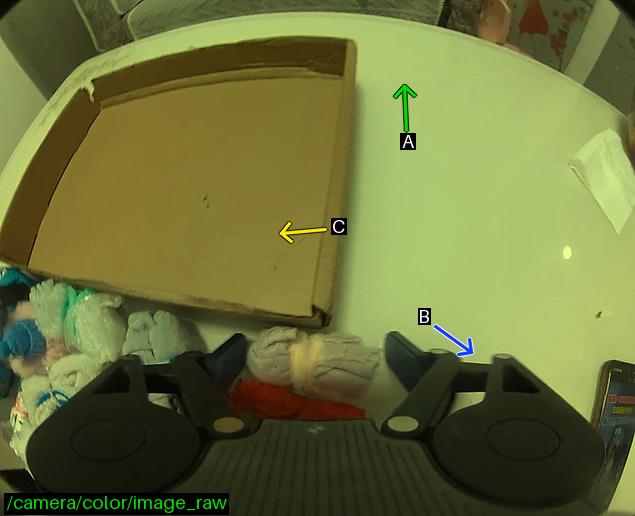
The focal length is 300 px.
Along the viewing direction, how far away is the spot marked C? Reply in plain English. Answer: It's roughly 14.7 cm from the lens.
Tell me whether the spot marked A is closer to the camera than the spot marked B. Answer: no
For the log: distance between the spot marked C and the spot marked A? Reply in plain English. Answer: ~16.7 cm
